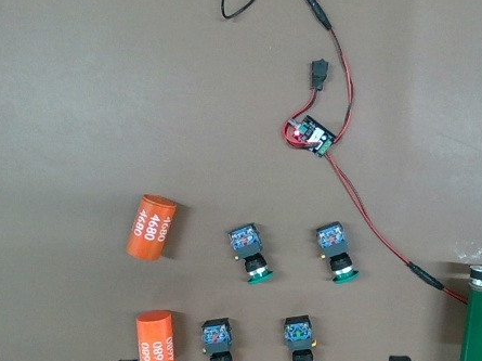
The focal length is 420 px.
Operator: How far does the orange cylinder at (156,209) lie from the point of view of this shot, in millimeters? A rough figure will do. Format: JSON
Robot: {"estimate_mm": 544}
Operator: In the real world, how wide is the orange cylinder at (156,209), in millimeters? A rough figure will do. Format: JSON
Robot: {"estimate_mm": 43}
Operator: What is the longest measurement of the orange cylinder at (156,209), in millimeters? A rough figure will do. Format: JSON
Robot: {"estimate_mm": 85}
